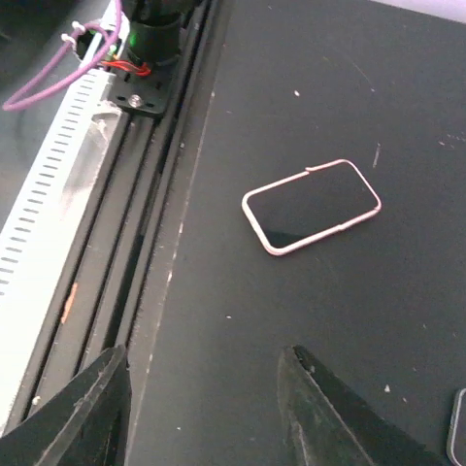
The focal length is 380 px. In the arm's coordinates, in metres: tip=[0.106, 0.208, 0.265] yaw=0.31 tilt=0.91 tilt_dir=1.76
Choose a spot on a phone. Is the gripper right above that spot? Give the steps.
Phone: pixel (313, 204)
Going straight down, the gripper lands at: (157, 401)
Gap right in the picture ≈ 0.164 m
Gap up in the picture ≈ 0.205 m
Picture right, in the arm's axes = (cos(yaw), sin(yaw)) = (cos(0.31), sin(0.31)) = (0.952, 0.305)
Picture up, in the arm's axes = (-sin(yaw), cos(yaw)) = (-0.305, 0.952)
Move = gap right × picture right + gap up × picture up = 0.164 × (0.952, 0.305) + 0.205 × (-0.305, 0.952) = (0.094, 0.245) m
Target = tip + move = (0.106, 0.208) + (0.094, 0.245) = (0.200, 0.453) m
Distance to move = √(0.094² + 0.245²) = 0.262 m
Lined up (within 0.02 m)? 0.262 ≥ 0.02, so no
